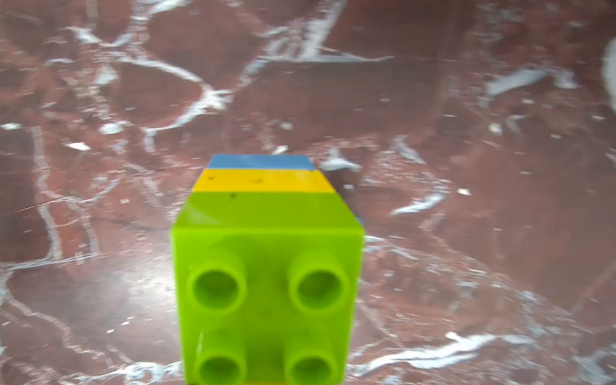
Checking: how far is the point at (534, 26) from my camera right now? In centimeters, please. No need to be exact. 21 cm
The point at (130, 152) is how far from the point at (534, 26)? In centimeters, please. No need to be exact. 26 cm
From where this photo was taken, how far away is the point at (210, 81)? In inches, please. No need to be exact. 8 in
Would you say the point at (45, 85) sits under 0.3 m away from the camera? Yep
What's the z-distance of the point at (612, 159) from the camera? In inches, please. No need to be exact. 9 in
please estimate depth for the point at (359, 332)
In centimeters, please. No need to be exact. 23 cm
